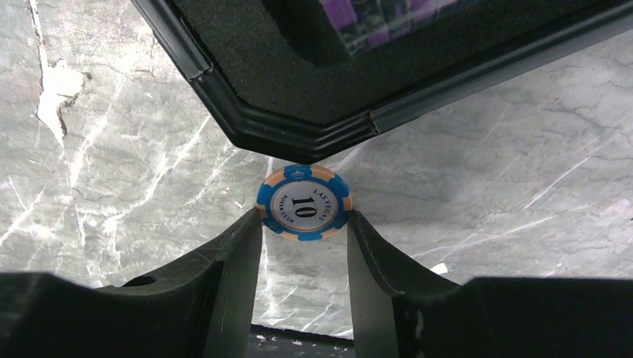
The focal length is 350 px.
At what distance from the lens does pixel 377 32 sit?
0.155 ft

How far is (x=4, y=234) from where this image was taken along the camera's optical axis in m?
0.16

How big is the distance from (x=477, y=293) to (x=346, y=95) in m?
0.04

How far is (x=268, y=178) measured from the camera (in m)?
0.14

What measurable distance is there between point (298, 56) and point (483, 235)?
13.5 cm

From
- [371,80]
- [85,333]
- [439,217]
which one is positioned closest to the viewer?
[85,333]

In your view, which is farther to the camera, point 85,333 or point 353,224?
point 353,224

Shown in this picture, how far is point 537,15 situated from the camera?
56 millimetres

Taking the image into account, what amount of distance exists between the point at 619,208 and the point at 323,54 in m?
0.16

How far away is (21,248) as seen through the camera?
0.545 feet

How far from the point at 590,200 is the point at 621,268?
0.06m

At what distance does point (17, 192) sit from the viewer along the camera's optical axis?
0.477ft

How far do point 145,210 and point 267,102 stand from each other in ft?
0.37

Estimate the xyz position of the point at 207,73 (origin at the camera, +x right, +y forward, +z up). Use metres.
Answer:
(-0.019, 0.061, 0.019)

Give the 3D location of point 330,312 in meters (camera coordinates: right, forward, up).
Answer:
(0.007, 0.195, -0.075)

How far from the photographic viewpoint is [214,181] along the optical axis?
14.1 centimetres

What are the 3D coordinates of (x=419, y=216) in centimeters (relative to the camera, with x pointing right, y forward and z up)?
(4.5, 15.2, -1.6)

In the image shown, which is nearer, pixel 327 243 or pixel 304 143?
pixel 304 143

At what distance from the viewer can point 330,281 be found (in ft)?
0.59

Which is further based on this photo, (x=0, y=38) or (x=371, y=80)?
(x=0, y=38)

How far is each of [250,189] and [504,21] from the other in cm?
10.9

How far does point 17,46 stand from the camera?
0.11 m

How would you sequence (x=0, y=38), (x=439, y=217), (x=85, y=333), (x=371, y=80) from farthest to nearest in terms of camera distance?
(x=439, y=217) → (x=0, y=38) → (x=371, y=80) → (x=85, y=333)
